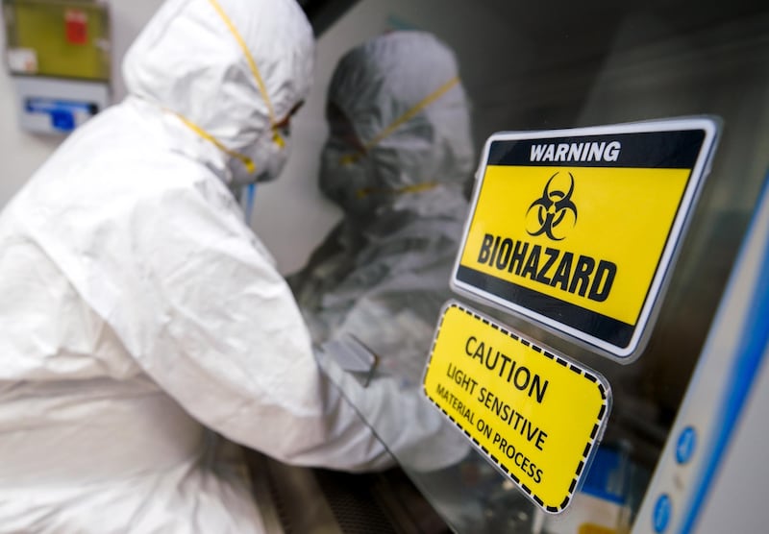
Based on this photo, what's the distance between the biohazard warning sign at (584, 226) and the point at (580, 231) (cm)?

0.5 cm

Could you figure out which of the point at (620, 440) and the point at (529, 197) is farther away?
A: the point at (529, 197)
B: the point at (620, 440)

B

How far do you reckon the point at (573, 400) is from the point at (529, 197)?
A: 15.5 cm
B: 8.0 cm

A

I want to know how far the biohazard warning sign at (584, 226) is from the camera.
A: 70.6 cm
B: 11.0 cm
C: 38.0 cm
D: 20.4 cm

C

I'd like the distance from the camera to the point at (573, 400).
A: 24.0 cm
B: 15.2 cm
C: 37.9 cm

C

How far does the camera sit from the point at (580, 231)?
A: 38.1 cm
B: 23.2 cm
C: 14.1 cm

A

